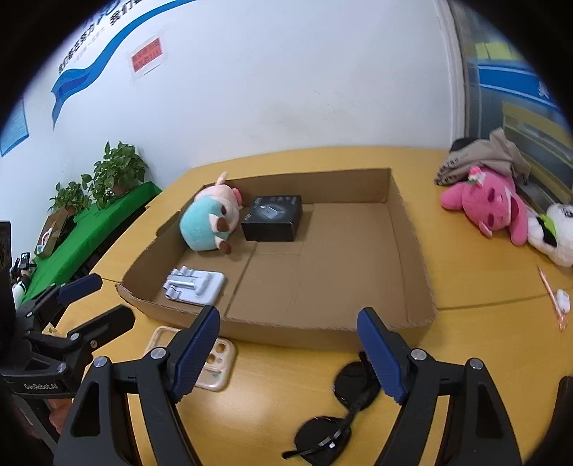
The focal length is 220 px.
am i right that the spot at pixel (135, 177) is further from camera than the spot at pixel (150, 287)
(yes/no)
yes
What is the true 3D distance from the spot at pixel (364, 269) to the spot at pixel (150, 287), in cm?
about 37.8 centimeters
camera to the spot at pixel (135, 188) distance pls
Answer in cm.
about 109.2 centimeters
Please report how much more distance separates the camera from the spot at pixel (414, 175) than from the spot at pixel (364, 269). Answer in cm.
about 22.8 centimeters
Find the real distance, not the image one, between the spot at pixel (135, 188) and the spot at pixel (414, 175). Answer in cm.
about 144.6 centimeters
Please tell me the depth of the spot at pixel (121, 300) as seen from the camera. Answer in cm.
about 36.9 centimeters
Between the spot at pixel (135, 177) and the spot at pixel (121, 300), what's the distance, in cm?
about 99.4 centimeters
